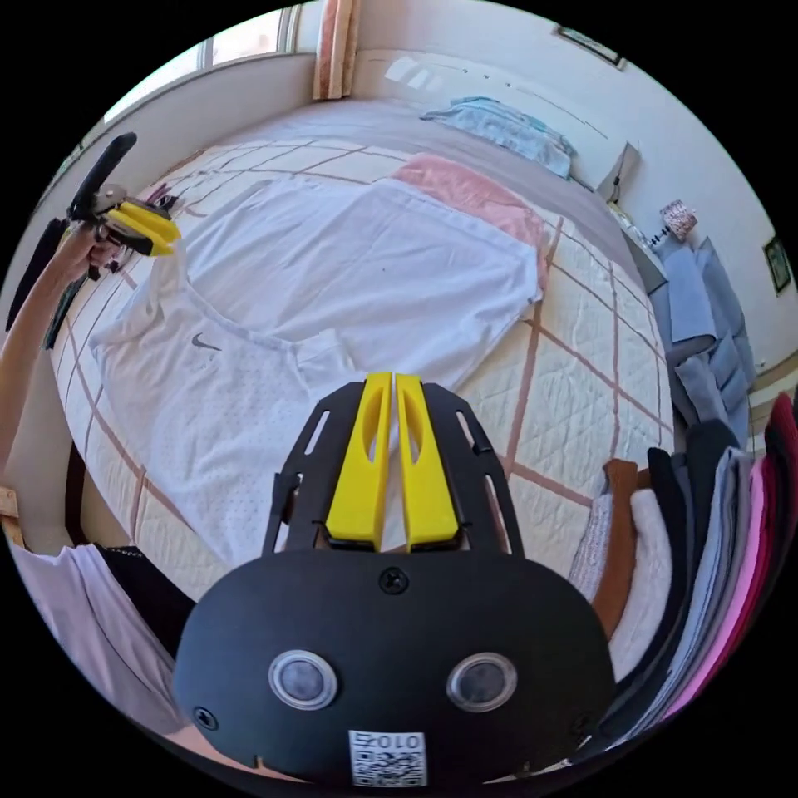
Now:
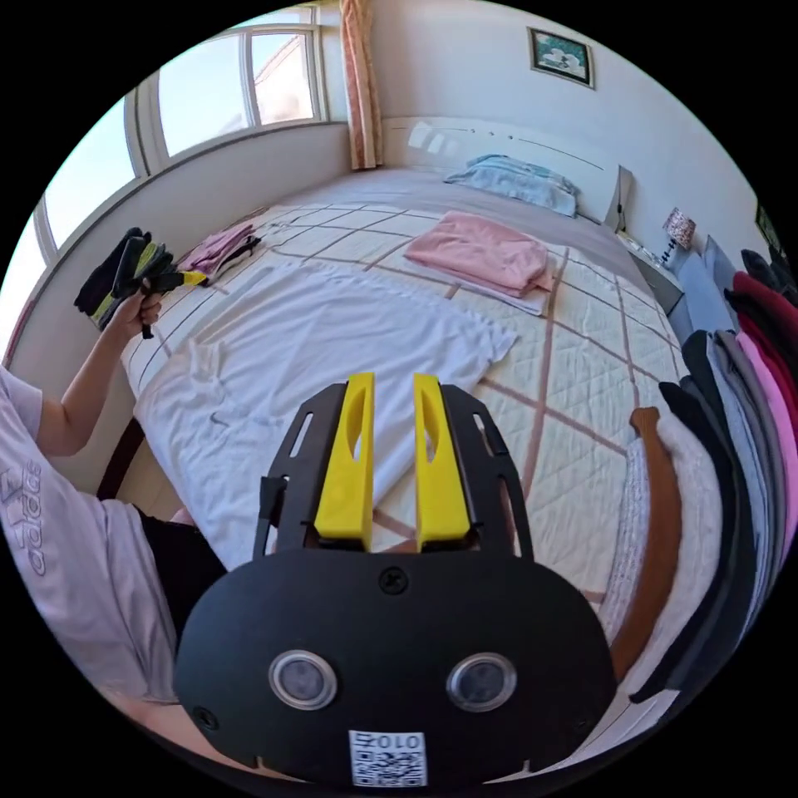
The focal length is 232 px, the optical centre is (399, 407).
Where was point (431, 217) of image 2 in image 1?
[396, 157]
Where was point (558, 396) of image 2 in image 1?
[531, 446]
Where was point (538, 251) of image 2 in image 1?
[532, 224]
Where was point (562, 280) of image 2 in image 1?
[553, 262]
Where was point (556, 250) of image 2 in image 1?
[548, 219]
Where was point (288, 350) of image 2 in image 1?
[186, 381]
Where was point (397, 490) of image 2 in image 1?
hidden
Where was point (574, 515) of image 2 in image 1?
hidden
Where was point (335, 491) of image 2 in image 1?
moved
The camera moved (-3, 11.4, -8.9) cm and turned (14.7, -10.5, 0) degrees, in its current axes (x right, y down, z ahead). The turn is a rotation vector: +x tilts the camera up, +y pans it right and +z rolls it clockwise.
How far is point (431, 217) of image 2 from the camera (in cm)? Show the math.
Match in image 1: (396, 157)
Lens distortion: too large to triangulate
Estimated depth ≈ 61.6 cm
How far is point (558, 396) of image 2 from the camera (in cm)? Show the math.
Match in image 1: (531, 446)
Lens distortion: too large to triangulate
Estimated depth ≈ 27.8 cm
